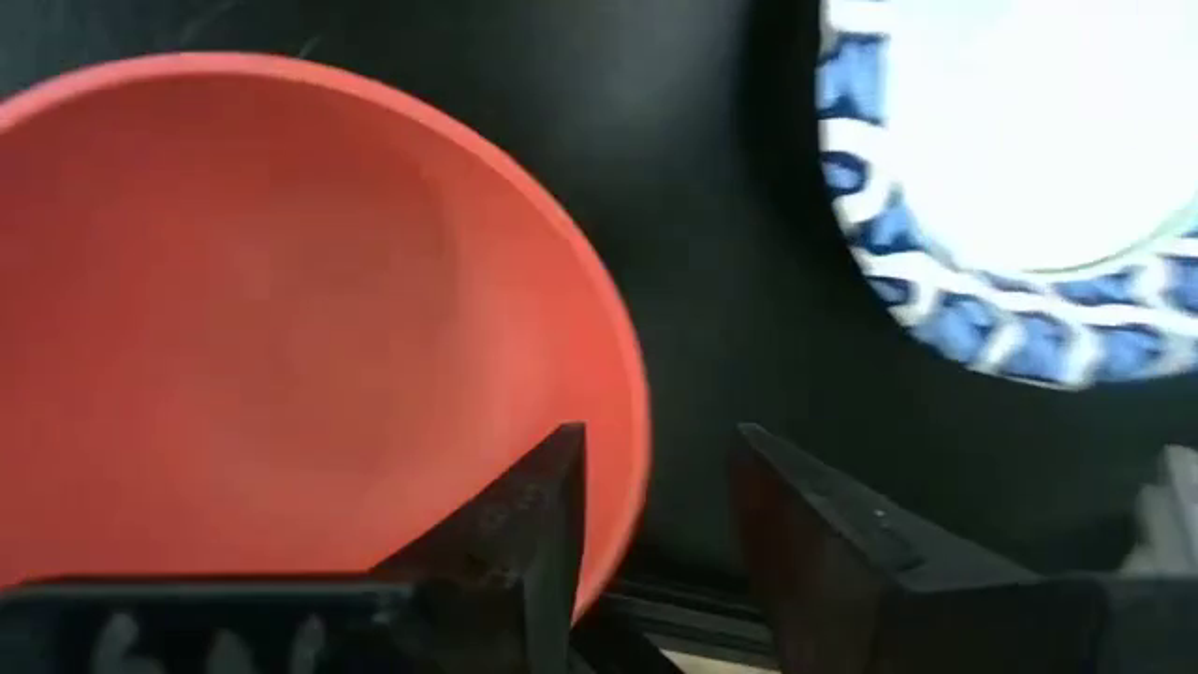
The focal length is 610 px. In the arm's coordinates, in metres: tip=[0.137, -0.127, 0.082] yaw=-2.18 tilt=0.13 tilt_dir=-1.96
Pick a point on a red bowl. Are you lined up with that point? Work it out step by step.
Red bowl: pixel (281, 321)
Spot straight below the gripper: (597, 304)
Gap right in the picture: about -0.098 m
Gap up in the picture: about 0.002 m
Picture right, in the arm's axes = (cos(yaw), sin(yaw)) = (cos(-2.18), sin(-2.18)) = (-0.572, -0.820)
Picture up, in the arm's axes = (-sin(yaw), cos(yaw)) = (0.820, -0.572)
Move = gap right * picture right + gap up * picture up = -0.098 * (-0.572, -0.820) + 0.002 * (0.820, -0.572) = (0.058, 0.079) m
Target = tip + move = (0.137, -0.127) + (0.058, 0.079) = (0.195, -0.048) m
Length of the move = sqrt(0.058^2 + 0.079^2) = 0.098 m
Lined up (within 0.02 m)? 0.098 >= 0.02, so no
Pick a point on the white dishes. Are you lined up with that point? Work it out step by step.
White dishes: pixel (1013, 169)
Spot straight below the gripper: (597, 304)
Gap right in the picture: about 0.138 m
Gap up in the picture: about 0.044 m
Picture right, in the arm's axes = (cos(yaw), sin(yaw)) = (cos(-2.18), sin(-2.18)) = (-0.572, -0.820)
Picture up, in the arm's axes = (-sin(yaw), cos(yaw)) = (0.820, -0.572)
Move = gap right * picture right + gap up * picture up = 0.138 * (-0.572, -0.820) + 0.044 * (0.820, -0.572) = (-0.043, -0.138) m
Target = tip + move = (0.137, -0.127) + (-0.043, -0.138) = (0.094, -0.265) m
Length of the move = sqrt((-0.043)^2 + (-0.138)^2) = 0.145 m
Lined up (within 0.02 m)? 0.145 >= 0.02, so no
